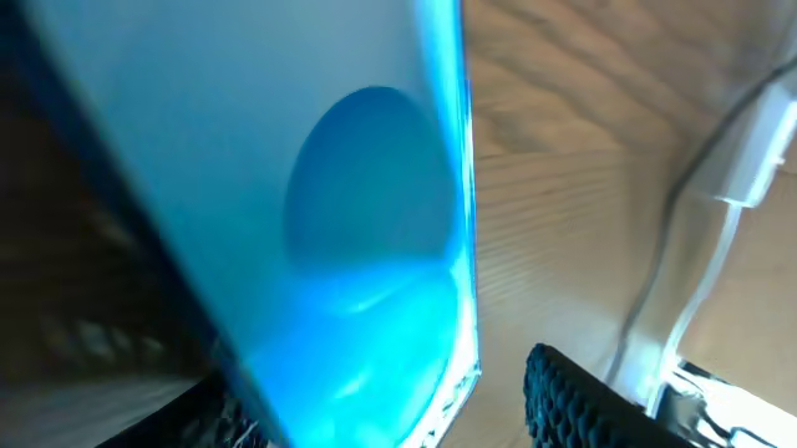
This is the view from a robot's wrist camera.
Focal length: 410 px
Prompt: camera to the phone at (363, 224) distance pls
[1] 5 cm
[2] 15 cm
[3] 3 cm
[4] 9 cm
Response: 4

Prompt: Please give the horizontal and the vertical move that line up the jaws with the phone at (363, 224).
[1] left: 1 cm, down: 3 cm
[2] left: 1 cm, up: 3 cm
Response: 2

